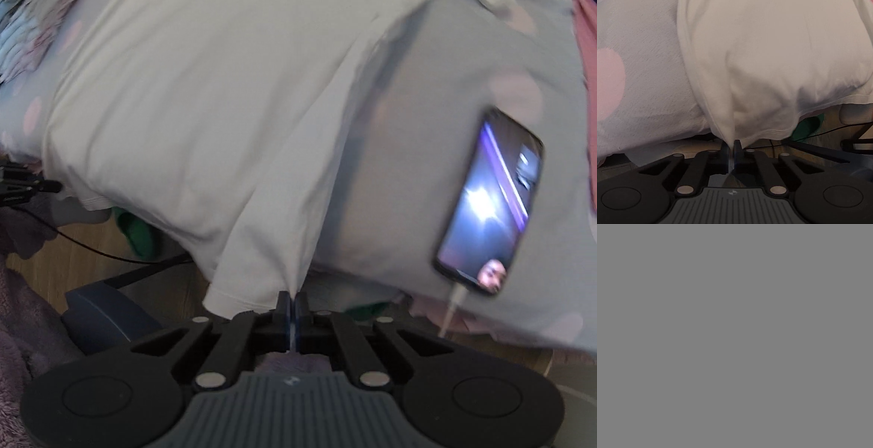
Query: I need to know: is the pink-dotted bed cover located at (x=625, y=60) over 20 cm from the camera? Reply YES or NO.
Result: NO
Query: I need to know: is the white T-shirt located at (x=763, y=38) over 30 cm from the camera? Reply YES or NO.
Result: NO
Query: I need to know: is the surface at (x=763, y=188) over 10 cm from the camera? Reply YES or NO.
Result: NO
